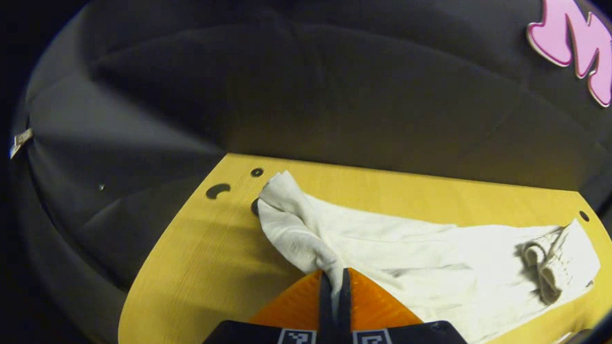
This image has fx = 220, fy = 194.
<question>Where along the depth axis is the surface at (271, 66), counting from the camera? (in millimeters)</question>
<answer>243 mm</answer>
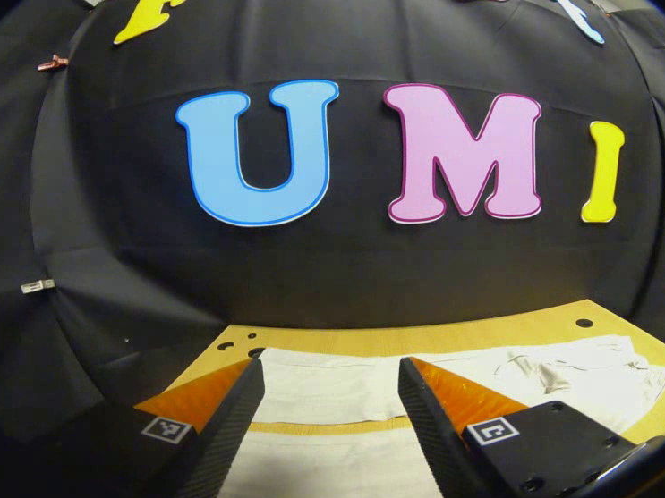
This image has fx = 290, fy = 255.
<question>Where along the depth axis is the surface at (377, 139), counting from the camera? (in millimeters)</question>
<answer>488 mm</answer>
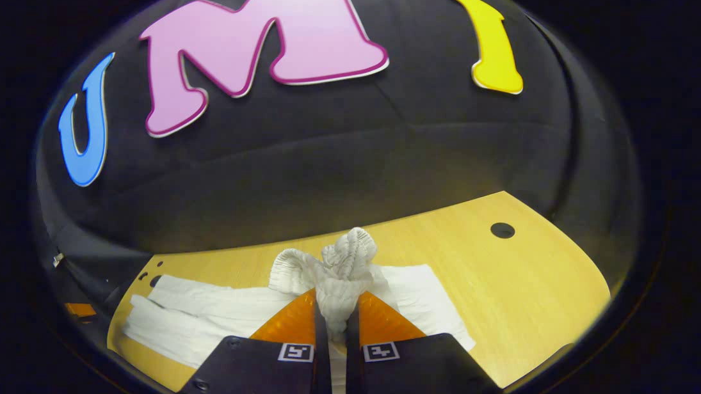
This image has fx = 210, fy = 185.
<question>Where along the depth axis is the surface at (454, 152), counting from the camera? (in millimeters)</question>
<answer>406 mm</answer>
